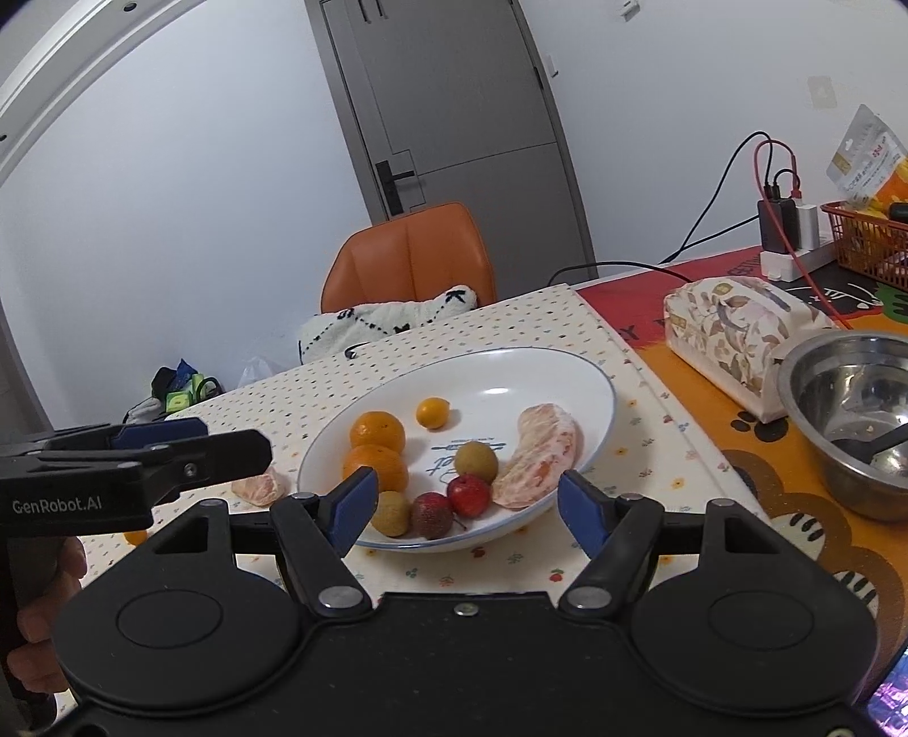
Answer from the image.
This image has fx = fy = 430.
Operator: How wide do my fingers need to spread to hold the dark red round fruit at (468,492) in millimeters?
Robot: The real-world width of the dark red round fruit at (468,492) is close to 23 millimetres.
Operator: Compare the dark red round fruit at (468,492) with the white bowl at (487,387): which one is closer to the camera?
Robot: Checking the dark red round fruit at (468,492) against the white bowl at (487,387), the one with less depth is the dark red round fruit.
